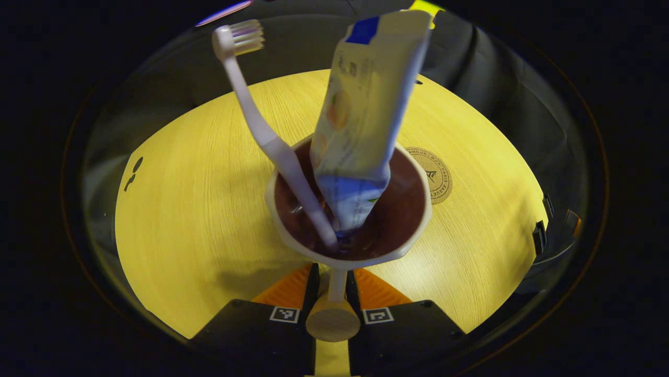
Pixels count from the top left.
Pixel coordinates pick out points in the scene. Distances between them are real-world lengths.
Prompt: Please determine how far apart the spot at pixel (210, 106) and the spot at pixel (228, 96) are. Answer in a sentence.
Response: From the spot at pixel (210, 106) to the spot at pixel (228, 96) it is 2.1 in.

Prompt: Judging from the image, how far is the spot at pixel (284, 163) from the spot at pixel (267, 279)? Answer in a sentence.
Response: The spot at pixel (284, 163) and the spot at pixel (267, 279) are 5.4 in apart.

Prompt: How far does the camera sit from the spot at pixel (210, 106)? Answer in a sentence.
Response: The range from the camera to the spot at pixel (210, 106) is 10.8 in.

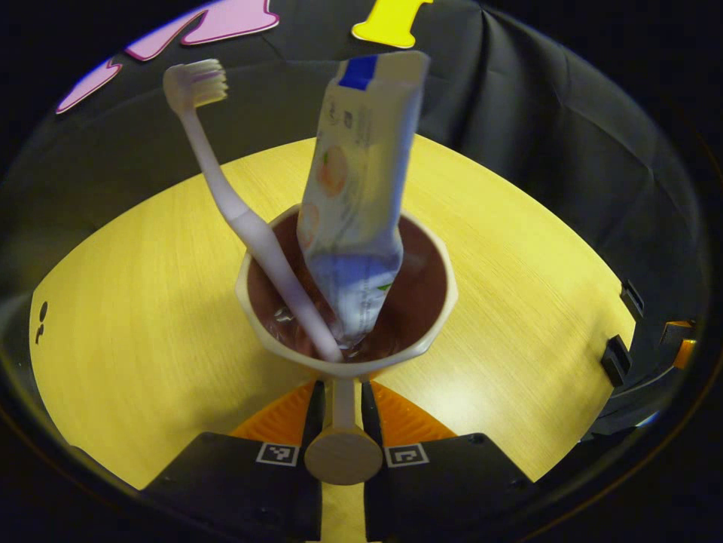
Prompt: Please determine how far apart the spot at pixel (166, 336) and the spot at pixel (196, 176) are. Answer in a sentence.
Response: From the spot at pixel (166, 336) to the spot at pixel (196, 176) it is 14.1 in.

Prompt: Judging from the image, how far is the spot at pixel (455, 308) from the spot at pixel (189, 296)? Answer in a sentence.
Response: The spot at pixel (455, 308) and the spot at pixel (189, 296) are 10.8 in apart.

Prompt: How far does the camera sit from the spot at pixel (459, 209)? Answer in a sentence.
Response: The range from the camera to the spot at pixel (459, 209) is 12.4 in.

